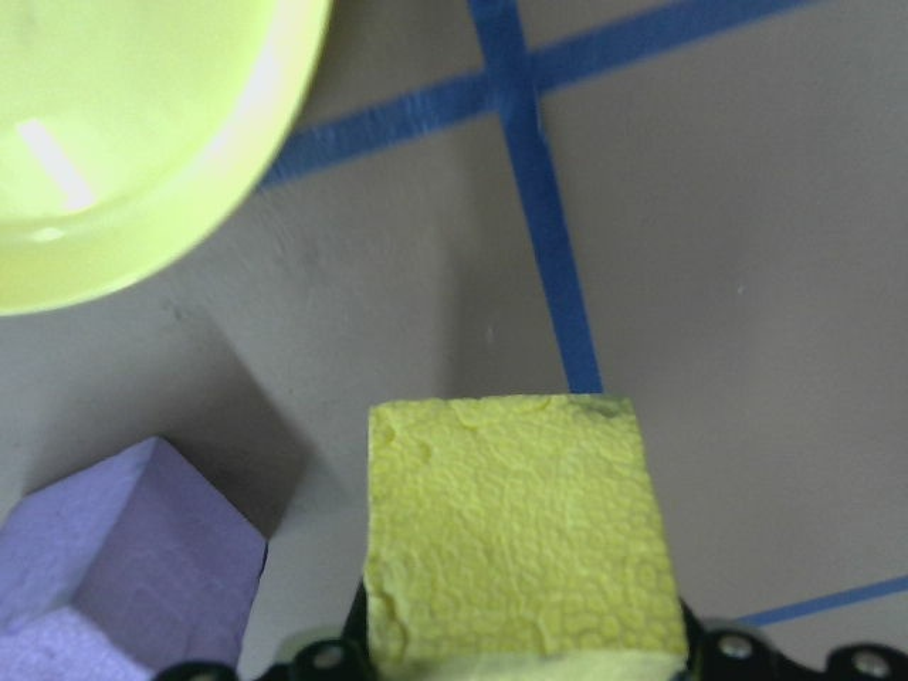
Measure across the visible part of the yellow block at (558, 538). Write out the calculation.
Real size ~ 5.4 cm
Edges: (369, 538), (663, 538)
Apparent size = 663 - 369 = 294 px
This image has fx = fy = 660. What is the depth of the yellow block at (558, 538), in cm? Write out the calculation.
Depth = focal length * real size / apparent size = 660 * 5.4 / 294 = 12.1 cm
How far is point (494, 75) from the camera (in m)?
0.15
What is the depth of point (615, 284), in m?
0.19
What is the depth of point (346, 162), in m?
0.16
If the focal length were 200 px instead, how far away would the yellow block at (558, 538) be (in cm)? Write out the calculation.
Depth = focal length * real size / apparent size = 200 * 5.4 / 294 = 3.7 cm
